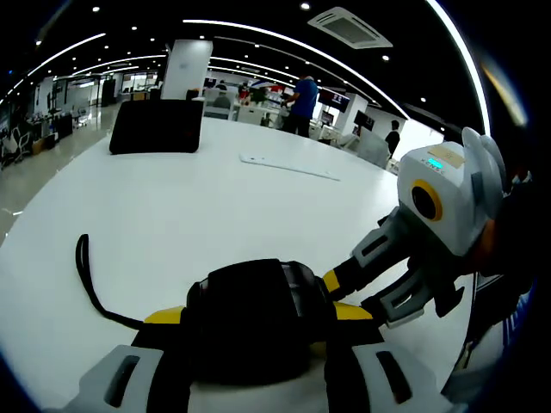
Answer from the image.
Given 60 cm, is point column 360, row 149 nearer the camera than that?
No

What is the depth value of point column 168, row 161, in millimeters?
Looks like 318 mm.

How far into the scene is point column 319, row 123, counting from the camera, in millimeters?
Depth: 3231 mm.

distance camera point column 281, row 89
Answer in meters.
Close to 5.186 m.

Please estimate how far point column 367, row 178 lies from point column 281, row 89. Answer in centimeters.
Roughly 622.3 cm.

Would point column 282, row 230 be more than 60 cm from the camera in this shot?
No

